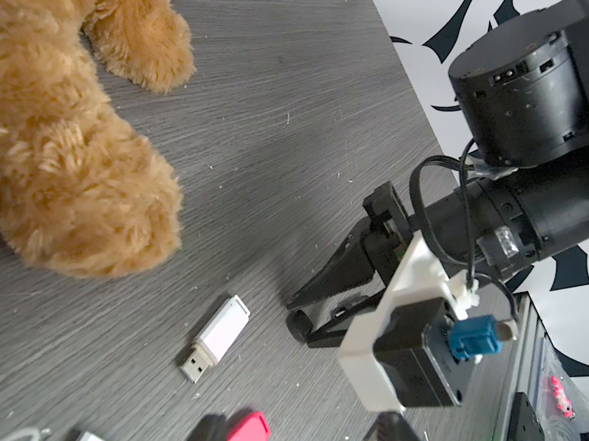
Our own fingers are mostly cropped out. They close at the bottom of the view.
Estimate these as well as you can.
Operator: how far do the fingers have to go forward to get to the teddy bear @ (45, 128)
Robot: roughly 0.069 m
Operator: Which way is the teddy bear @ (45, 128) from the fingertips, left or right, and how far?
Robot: left by 0.086 m
